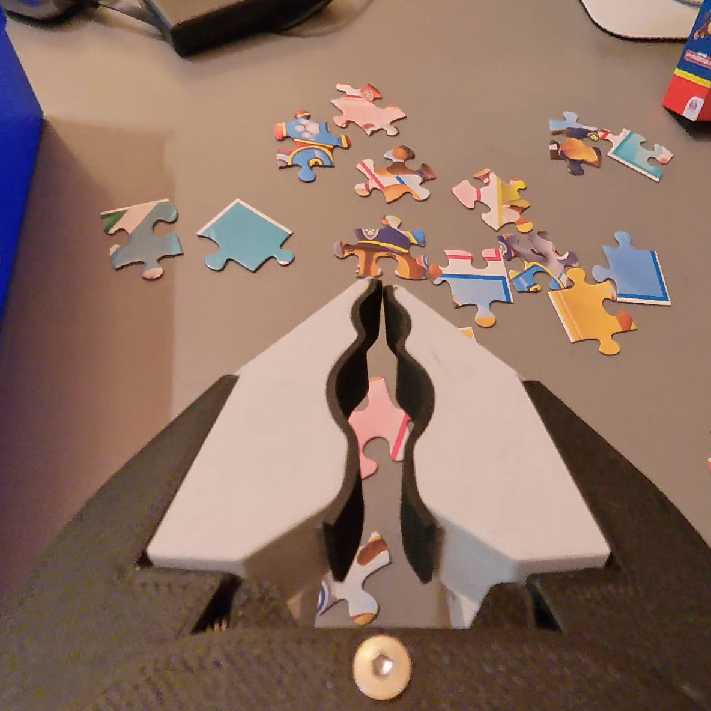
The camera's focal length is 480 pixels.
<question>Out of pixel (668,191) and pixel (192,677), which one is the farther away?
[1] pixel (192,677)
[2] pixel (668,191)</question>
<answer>2</answer>
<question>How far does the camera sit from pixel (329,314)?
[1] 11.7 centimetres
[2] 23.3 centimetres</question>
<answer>1</answer>
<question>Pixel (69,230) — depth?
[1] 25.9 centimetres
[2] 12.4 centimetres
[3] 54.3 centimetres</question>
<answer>1</answer>
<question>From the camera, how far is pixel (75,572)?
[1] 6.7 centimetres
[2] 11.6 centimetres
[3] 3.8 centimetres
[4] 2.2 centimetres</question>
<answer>1</answer>
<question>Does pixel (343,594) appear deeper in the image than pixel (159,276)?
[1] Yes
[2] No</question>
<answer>2</answer>
